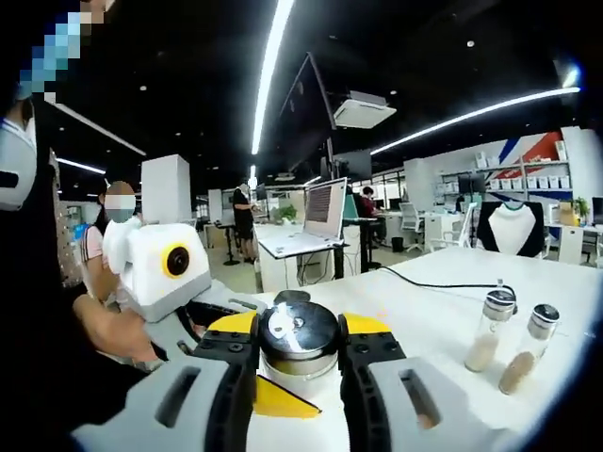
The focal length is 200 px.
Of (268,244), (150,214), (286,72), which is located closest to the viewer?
(268,244)

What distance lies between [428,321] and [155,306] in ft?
1.521

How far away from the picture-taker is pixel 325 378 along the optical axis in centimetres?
8.7

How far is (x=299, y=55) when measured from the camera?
1806 mm

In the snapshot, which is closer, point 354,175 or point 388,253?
point 354,175

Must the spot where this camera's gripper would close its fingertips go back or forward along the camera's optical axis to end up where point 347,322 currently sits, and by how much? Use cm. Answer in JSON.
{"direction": "back", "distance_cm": 3.3}

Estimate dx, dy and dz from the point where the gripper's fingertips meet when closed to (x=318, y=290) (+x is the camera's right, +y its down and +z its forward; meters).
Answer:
(0.051, 0.145, 0.460)

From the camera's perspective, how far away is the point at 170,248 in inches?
4.68

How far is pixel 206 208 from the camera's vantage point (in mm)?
5458

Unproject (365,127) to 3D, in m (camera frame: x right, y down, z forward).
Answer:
(1.258, -1.860, 3.300)

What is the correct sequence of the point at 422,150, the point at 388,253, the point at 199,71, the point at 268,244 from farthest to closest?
1. the point at 422,150
2. the point at 388,253
3. the point at 199,71
4. the point at 268,244

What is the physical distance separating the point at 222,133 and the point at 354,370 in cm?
460.0

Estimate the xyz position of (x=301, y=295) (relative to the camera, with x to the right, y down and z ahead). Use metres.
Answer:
(0.009, 0.193, 0.526)

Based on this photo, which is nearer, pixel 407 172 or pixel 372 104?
pixel 372 104

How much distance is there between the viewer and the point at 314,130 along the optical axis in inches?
26.49

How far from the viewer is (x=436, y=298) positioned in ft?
1.353

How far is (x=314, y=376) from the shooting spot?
0.085 metres

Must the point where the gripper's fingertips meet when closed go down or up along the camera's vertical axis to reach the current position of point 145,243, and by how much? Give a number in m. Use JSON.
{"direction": "up", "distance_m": 0.043}

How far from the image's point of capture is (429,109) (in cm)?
273.7

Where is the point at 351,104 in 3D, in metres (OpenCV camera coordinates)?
(0.795, -1.806, 2.507)

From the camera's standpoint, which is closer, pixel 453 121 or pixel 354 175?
pixel 354 175

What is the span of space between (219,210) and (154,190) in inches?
78.69

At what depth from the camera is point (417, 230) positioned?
311.1cm

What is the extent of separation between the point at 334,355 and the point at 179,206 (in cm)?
513.4

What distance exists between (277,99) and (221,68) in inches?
46.91

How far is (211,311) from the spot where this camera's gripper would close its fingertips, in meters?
0.092

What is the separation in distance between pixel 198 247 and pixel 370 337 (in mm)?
140
